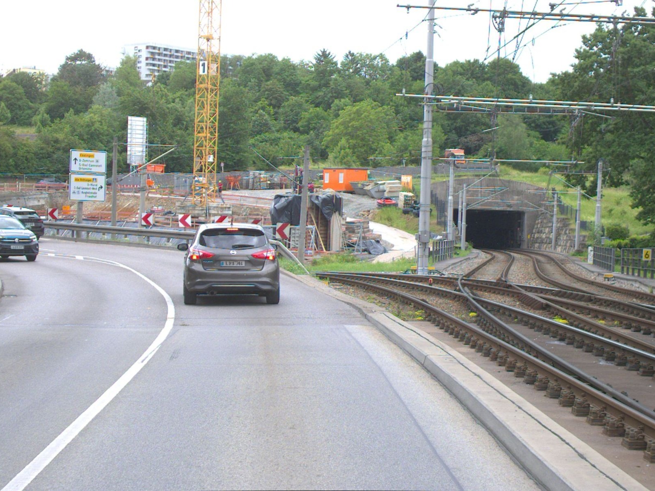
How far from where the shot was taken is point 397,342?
60.1ft

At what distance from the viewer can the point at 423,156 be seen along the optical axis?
56700mm

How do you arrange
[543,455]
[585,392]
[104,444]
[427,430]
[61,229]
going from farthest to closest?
[61,229]
[585,392]
[427,430]
[104,444]
[543,455]

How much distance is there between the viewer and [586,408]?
11907 millimetres

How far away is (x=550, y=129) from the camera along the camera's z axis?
50.4m

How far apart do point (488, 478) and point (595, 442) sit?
2.26 m

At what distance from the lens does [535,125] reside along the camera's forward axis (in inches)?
1988

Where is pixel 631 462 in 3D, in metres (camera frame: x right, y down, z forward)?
(2.09, 1.49, 9.67)

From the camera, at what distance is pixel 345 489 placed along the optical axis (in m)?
8.10

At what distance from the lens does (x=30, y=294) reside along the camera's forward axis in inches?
1136

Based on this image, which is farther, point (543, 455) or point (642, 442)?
point (642, 442)

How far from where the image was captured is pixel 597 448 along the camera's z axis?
10.3m

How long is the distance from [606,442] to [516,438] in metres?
1.19

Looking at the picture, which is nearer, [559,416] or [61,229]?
[559,416]

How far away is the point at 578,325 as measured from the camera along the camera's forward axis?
76.6ft

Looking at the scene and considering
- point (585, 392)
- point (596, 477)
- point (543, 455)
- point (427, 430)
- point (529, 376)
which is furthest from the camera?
point (529, 376)

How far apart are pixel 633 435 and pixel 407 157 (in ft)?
151

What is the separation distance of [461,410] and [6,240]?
35.1 m

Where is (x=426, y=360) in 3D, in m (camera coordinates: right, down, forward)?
(1.12, 1.29, 15.86)

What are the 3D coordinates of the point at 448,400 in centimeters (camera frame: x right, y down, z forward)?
(106, 135, 1233)

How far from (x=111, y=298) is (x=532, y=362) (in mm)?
13801

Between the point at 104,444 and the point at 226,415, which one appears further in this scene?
the point at 226,415

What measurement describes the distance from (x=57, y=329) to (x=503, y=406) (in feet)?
33.9
